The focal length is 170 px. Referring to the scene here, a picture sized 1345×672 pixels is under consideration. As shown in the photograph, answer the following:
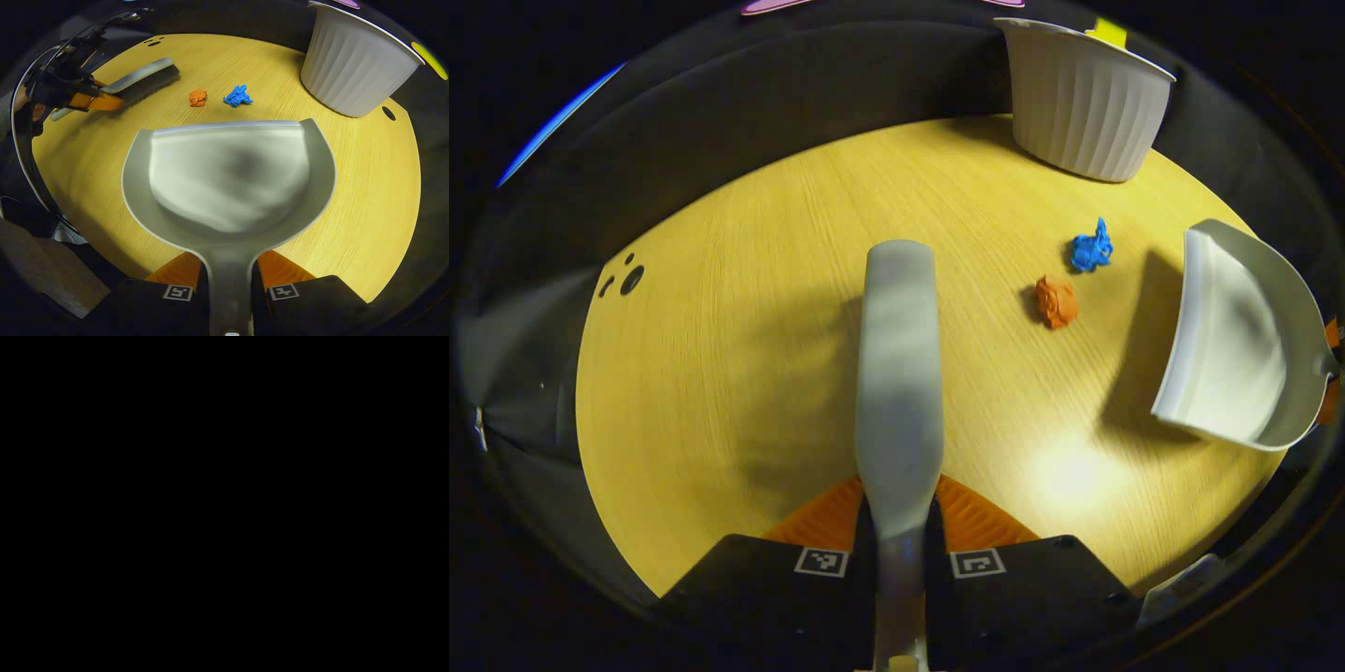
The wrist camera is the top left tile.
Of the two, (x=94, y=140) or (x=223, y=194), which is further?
(x=94, y=140)

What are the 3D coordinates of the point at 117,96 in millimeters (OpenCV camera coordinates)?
(-202, -152, 240)

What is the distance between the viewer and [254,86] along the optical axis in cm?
30.8

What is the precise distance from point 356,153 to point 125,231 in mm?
420

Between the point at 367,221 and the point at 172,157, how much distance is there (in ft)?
1.05

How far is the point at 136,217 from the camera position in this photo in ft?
0.40

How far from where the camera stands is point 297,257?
184 millimetres

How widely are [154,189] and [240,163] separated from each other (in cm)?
9.9

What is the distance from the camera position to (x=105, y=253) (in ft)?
0.61

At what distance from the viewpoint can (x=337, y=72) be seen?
19.1 centimetres

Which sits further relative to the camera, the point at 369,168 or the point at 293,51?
the point at 293,51

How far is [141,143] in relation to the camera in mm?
176

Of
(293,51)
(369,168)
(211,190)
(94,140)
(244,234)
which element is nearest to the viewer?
(244,234)

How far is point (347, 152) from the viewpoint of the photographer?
0.24m

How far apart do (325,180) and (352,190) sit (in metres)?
0.14

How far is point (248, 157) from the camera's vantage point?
0.18m

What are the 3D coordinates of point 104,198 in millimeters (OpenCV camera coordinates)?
(-201, 57, 223)

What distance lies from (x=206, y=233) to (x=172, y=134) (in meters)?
0.13

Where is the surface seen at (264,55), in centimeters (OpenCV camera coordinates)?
(11.2, -36.6, 36.7)

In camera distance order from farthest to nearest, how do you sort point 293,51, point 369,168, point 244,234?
point 293,51 → point 369,168 → point 244,234

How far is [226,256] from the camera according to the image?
0.11 meters

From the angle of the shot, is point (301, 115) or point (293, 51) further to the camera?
point (293, 51)

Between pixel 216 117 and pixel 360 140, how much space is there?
289mm
